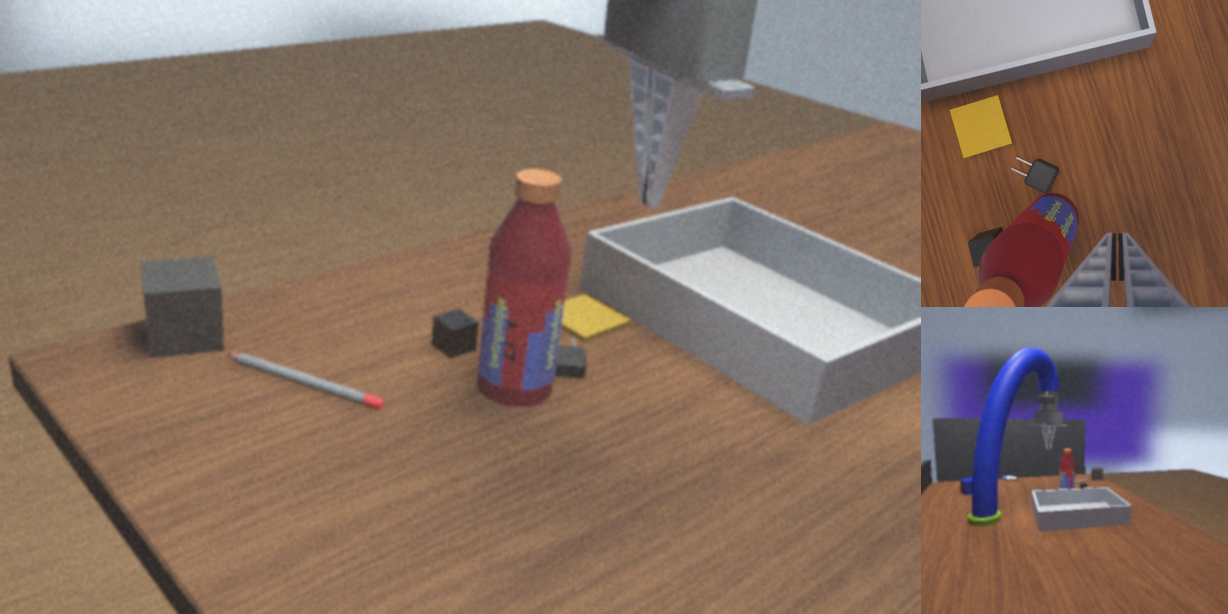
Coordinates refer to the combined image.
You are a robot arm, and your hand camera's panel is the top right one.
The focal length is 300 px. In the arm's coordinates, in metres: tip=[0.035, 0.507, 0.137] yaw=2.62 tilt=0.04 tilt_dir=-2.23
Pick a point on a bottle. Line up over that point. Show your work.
Bottle: pixel (1024, 261)
Going straight down, the gripper lands at: (1115, 179)
Offset right in the picture ≈ -0.059 m
Offset up in the picture ≈ -0.027 m
Picture right, in the arm's axes = (cos(yaw), sin(yaw)) = (cos(2.62), sin(2.62)) = (-0.867, 0.498)
Picture up, in the arm's axes = (-sin(yaw), cos(yaw)) = (-0.498, -0.867)
Move = offset right × picture right + offset up × picture up = -0.059 × (-0.867, 0.498) + (-0.027) × (-0.498, -0.867) = (0.065, -0.006) m
Target = tip + move = (0.035, 0.507) + (0.065, -0.006) = (0.100, 0.501) m
Distance to move = √(0.065² + (-0.006)²) = 0.065 m
Lined up to begin with (within 0.02 m)? 0.065 ≥ 0.02, so no
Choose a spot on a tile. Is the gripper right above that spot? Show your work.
Tile: pixel (981, 126)
Going straight down, the gripper lands at: (1115, 179)
Offset right in the picture ≈ -0.147 m
Offset up in the picture ≈ 0.060 m
Picture right, in the arm's axes = (cos(yaw), sin(yaw)) = (cos(2.62), sin(2.62)) = (-0.867, 0.498)
Picture up, in the arm's axes = (-sin(yaw), cos(yaw)) = (-0.498, -0.867)
Move = offset right × picture right + offset up × picture up = -0.147 × (-0.867, 0.498) + 0.060 × (-0.498, -0.867) = (0.098, -0.125) m
Target = tip + move = (0.035, 0.507) + (0.098, -0.125) = (0.133, 0.382) m
Distance to move = √(0.098² + (-0.125)²) = 0.159 m
Lined up (within 0.02 m)? 0.159 ≥ 0.02, so no
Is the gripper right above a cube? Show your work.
Cube: pixel (981, 244)
Going straight down, the gripper lands at: (1115, 179)
Offset right in the picture ≈ -0.136 m
Offset up in the picture ≈ -0.060 m
Picture right, in the arm's axes = (cos(yaw), sin(yaw)) = (cos(2.62), sin(2.62)) = (-0.867, 0.498)
Picture up, in the arm's axes = (-sin(yaw), cos(yaw)) = (-0.498, -0.867)
Move = offset right × picture right + offset up × picture up = -0.136 × (-0.867, 0.498) + (-0.060) × (-0.498, -0.867) = (0.148, -0.016) m
Target = tip + move = (0.035, 0.507) + (0.148, -0.016) = (0.183, 0.491) m
Distance to move = √(0.148² + (-0.016)²) = 0.149 m
Lined up (within 0.02 m)? 0.149 ≥ 0.02, so no
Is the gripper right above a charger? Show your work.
Charger: pixel (1039, 174)
Going straight down, the gripper lands at: (1115, 179)
Offset right in the picture ≈ -0.081 m
Offset up in the picture ≈ 0.009 m
Picture right, in the arm's axes = (cos(yaw), sin(yaw)) = (cos(2.62), sin(2.62)) = (-0.867, 0.498)
Picture up, in the arm's axes = (-sin(yaw), cos(yaw)) = (-0.498, -0.867)
Move = offset right × picture right + offset up × picture up = -0.081 × (-0.867, 0.498) + 0.009 × (-0.498, -0.867) = (0.066, -0.048) m
Target = tip + move = (0.035, 0.507) + (0.066, -0.048) = (0.101, 0.459) m
Distance to move = √(0.066² + (-0.048)²) = 0.082 m
Lined up (within 0.02 m)? 0.082 ≥ 0.02, so no
